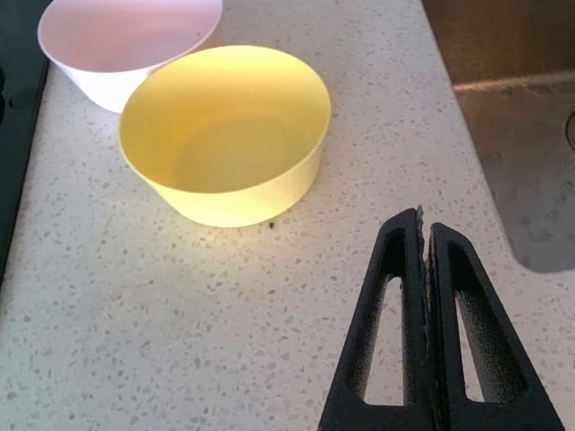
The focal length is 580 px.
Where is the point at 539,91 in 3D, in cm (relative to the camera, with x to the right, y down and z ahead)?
(29.7, -14.7, 66.0)

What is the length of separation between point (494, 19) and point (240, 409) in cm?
53.7

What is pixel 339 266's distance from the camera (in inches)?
12.36

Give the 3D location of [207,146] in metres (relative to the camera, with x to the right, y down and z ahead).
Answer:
(-0.048, -0.043, 0.379)

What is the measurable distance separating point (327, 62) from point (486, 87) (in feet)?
1.16

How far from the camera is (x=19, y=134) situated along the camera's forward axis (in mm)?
416

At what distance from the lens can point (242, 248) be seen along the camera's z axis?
33.5 centimetres

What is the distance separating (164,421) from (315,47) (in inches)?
10.53

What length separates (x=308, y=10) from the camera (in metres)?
0.44

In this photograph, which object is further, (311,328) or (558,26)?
(558,26)

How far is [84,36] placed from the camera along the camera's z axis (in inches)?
17.76

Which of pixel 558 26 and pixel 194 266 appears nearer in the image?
pixel 194 266

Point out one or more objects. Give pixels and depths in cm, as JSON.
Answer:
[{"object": "yellow bowl", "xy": [225, 131], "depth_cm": 38.2}, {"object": "pink bowl", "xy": [127, 27], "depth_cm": 45.8}]

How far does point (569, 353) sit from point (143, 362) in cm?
21.3

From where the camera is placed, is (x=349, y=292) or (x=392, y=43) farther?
(x=392, y=43)

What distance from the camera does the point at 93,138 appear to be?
407 millimetres

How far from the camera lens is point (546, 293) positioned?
0.928 feet

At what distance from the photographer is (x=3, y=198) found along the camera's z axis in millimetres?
382
